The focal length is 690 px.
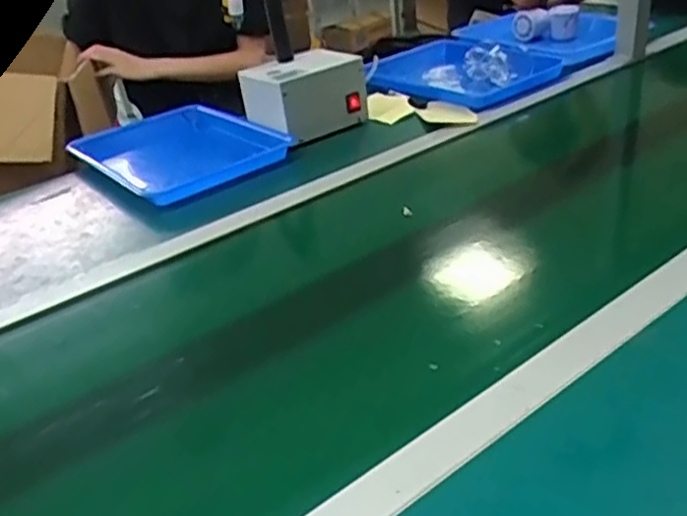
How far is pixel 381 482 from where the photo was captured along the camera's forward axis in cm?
48.0

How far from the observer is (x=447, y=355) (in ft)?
2.037

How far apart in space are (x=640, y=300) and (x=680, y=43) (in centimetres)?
82.3

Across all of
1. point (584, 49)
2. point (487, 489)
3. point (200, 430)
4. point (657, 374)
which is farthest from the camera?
point (584, 49)

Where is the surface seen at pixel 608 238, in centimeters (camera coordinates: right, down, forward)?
(64.9, -4.7, 168.8)

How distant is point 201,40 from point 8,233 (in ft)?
2.449

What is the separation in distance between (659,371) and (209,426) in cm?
37.4

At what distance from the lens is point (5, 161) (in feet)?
3.729

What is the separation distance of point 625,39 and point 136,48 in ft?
3.102

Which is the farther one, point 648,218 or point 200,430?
point 648,218

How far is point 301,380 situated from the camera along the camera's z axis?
61.2 cm

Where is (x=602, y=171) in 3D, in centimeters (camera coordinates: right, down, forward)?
(50.9, -16.9, 135.6)

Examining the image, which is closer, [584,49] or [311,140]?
[311,140]

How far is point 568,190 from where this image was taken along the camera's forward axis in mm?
1440

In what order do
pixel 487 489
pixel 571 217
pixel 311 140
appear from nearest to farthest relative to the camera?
pixel 487 489 < pixel 311 140 < pixel 571 217

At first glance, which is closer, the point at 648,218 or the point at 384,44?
the point at 384,44

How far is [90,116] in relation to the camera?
4.652 feet

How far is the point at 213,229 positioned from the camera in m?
0.811

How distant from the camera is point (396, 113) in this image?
3.511 ft

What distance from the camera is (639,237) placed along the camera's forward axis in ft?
5.615

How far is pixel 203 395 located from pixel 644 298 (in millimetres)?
423

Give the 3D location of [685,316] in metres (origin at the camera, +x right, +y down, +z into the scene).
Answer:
(0.301, 0.052, 0.608)

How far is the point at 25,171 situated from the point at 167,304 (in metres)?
0.648
